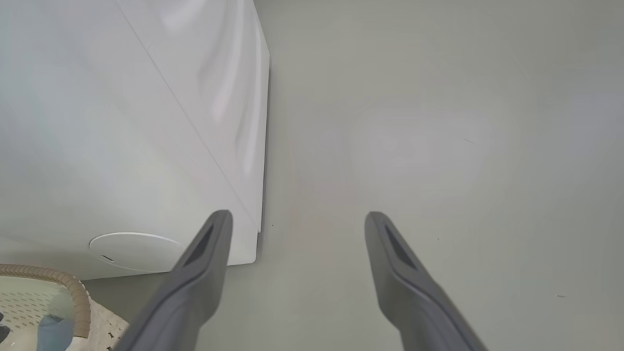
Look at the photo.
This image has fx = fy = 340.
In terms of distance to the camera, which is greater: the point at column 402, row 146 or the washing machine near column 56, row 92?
the point at column 402, row 146
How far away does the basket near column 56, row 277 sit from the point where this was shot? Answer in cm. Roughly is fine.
~28 centimeters
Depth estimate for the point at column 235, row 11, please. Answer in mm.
~465 millimeters
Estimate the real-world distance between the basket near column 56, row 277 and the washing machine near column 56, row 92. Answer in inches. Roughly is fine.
~8 inches
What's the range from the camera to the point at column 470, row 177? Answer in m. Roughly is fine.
~0.44 meters
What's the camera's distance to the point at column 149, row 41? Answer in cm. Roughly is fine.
~23 centimeters
